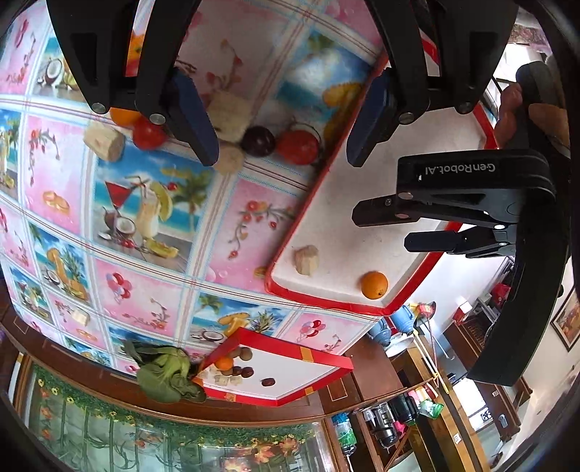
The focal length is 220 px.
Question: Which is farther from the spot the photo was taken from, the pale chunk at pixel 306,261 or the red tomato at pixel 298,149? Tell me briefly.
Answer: The pale chunk is deeper.

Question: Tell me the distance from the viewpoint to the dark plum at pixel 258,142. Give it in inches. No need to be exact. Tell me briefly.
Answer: The depth is 6 inches.

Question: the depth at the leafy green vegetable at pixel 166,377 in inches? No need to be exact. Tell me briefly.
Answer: That's 10 inches.

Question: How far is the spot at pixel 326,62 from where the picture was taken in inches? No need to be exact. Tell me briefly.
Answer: Looks like 6 inches.

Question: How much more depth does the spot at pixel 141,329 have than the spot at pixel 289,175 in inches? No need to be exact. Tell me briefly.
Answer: By about 3 inches.

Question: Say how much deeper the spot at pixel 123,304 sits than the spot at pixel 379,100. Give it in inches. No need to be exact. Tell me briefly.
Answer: Approximately 7 inches.

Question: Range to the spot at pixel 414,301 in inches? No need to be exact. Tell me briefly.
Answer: About 69 inches from the camera.

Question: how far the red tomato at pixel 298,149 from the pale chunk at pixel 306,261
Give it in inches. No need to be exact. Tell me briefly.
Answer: Somewhere around 4 inches.

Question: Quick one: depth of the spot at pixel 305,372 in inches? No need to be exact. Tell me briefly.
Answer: The spot at pixel 305,372 sits about 15 inches away.

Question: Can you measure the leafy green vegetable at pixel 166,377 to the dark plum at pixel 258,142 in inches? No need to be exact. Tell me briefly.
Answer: Estimated: 14 inches.

